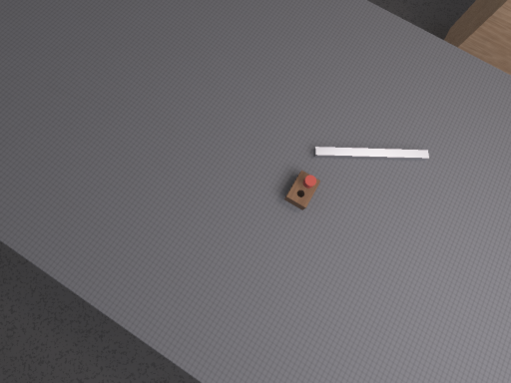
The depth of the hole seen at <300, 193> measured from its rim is 26 mm.
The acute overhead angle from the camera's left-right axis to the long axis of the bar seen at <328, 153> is 1°.
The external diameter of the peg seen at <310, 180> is 22 mm.
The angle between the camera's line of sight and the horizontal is 76°.
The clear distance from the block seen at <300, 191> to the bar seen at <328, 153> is 51 mm.
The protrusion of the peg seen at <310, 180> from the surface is 18 mm.
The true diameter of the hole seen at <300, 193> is 15 mm.
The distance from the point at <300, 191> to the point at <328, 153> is 106 mm.
